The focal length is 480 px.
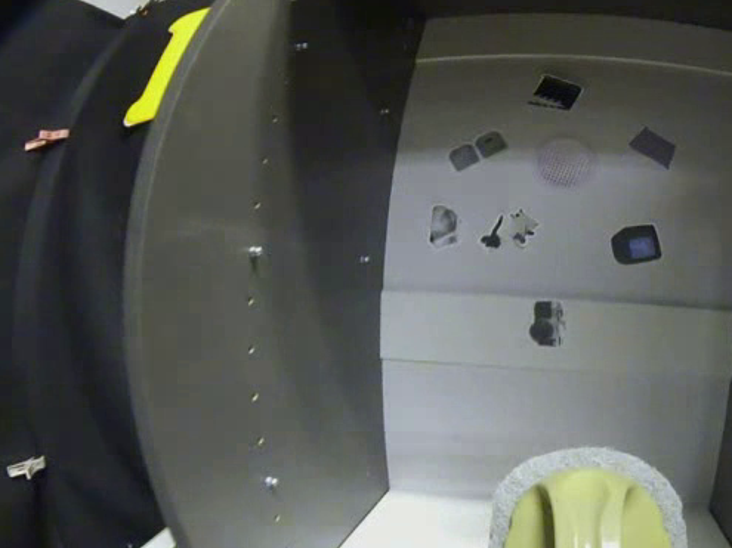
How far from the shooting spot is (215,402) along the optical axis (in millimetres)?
258

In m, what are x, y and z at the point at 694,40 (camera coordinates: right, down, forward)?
(0.281, -0.299, 0.363)

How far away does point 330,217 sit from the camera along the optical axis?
1.273 ft

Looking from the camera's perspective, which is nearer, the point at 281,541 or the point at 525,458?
the point at 281,541

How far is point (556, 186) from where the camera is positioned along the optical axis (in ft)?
1.37

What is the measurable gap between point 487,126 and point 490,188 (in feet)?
0.24

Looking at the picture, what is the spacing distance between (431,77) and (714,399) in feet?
1.54

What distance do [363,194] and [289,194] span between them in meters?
0.12

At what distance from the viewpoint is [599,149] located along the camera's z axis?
1.321 ft

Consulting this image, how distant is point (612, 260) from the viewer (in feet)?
1.28

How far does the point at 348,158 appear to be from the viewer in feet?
1.33

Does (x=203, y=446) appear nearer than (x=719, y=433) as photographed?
Yes

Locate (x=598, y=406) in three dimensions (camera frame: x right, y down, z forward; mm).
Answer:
(205, 137, 383)

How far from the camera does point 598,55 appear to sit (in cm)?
40.8

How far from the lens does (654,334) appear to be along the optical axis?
1.196 feet

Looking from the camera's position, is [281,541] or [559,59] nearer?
[281,541]

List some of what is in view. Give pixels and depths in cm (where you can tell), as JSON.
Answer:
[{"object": "small dark stickers", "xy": [494, 237], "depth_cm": 43.8}, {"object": "brush", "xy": [587, 526]}, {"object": "open grey cabinet", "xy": [255, 305], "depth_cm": 30.1}]

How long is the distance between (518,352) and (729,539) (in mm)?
279
